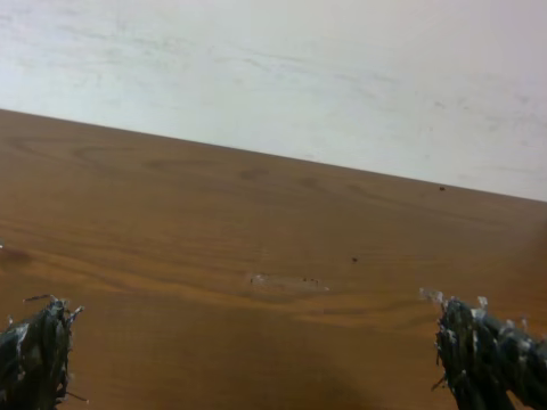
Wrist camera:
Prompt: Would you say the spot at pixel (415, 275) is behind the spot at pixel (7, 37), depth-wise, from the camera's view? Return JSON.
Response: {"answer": false}

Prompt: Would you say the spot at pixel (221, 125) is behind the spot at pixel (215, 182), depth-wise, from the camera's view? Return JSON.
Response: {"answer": true}

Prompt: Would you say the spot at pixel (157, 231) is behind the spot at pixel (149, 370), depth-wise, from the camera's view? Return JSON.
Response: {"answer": true}

